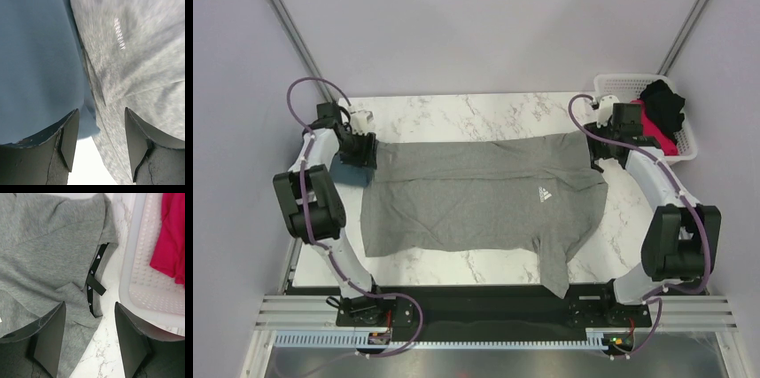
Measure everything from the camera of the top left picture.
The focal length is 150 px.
The grey shirt near (158,57) is at a depth of 20.2 cm.
The surface at (171,31) has a depth from the camera of 19.1 cm.
The distance from the camera to the surface at (75,9) is 17.8 cm.
Between the surface at (78,165) and the teal shirt near (23,65), the nearer to the camera turns out to be the teal shirt near (23,65).
Between the surface at (124,14) and the surface at (11,81), the nearer to the camera turns out to be the surface at (11,81).
The estimated depth of the surface at (22,37) from the camera is 14.0 cm.
The distance between the lens and the surface at (84,117) is 18.4 cm.
